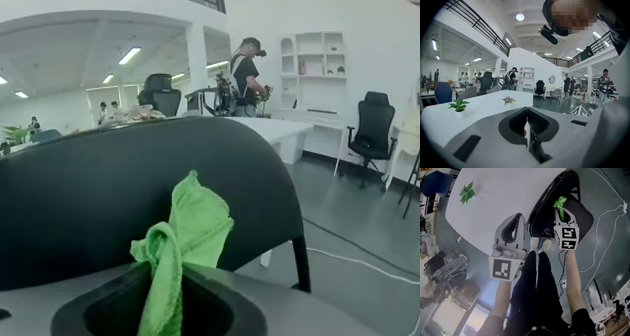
Using depth, how far is the point at <282, 74> from the point at <74, 44>? Round it. -> 3.8 m
Using depth, how far is the point at <62, 52> from the point at <245, 82>? Round it. -> 3.7 m
Using depth, how far is the point at <43, 62> from the point at <251, 97>? Round it. -> 4.3 m
